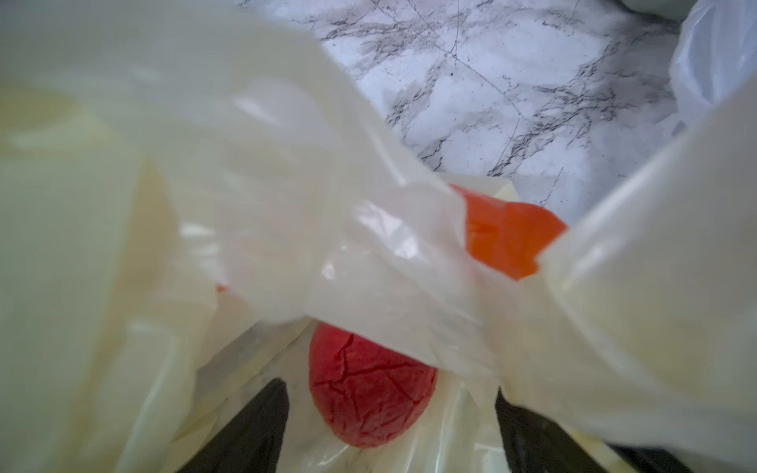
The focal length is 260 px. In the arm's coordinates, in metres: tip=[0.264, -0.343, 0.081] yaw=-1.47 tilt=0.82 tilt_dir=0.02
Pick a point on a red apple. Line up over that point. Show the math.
Red apple: pixel (370, 393)
Spot straight below the gripper: (382, 381)
Gap right in the image ≈ -0.005 m
Gap up in the image ≈ -0.004 m
Image right, in the arm's axes = (cos(yaw), sin(yaw)) = (cos(-1.47), sin(-1.47)) = (0.101, -0.995)
Image up, in the arm's axes = (-sin(yaw), cos(yaw)) = (0.995, 0.101)
Move = gap right × image right + gap up × image up = -0.005 × (0.101, -0.995) + (-0.004) × (0.995, 0.101) = (-0.004, 0.005) m
Goal = tip + move = (0.264, -0.343) + (-0.004, 0.005) = (0.260, -0.338) m
Distance to move = √((-0.004)² + 0.005²) = 0.006 m
Lined up before moving (within 0.02 m)? 0.006 < 0.02, so yes
